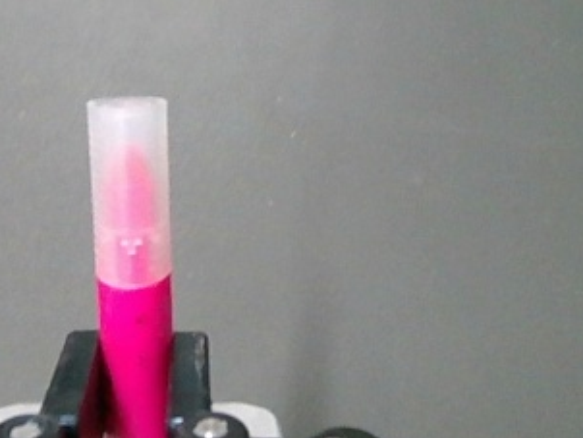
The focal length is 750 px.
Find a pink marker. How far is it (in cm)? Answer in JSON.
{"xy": [136, 315], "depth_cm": 14.0}
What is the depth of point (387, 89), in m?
0.453
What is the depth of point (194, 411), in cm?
12.7
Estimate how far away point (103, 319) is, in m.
0.144
